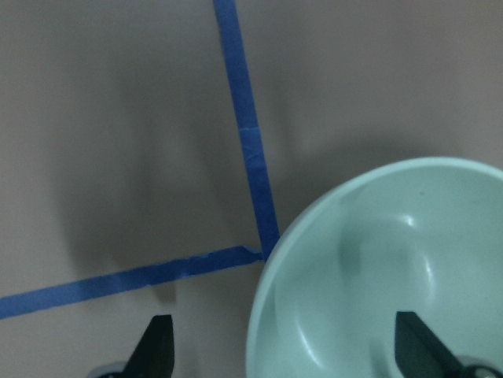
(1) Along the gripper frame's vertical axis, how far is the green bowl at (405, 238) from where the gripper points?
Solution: Move 32 mm up.
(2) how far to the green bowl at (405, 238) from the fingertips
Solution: Close to 73 mm.
